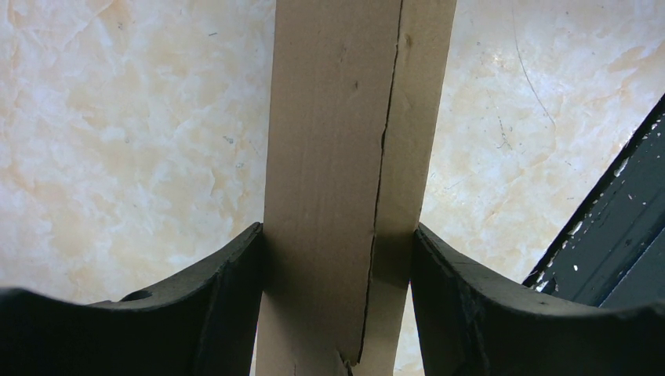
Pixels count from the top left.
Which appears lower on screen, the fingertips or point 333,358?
point 333,358
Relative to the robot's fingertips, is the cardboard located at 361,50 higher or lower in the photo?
higher
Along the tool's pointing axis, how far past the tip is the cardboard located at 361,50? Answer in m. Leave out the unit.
0.015
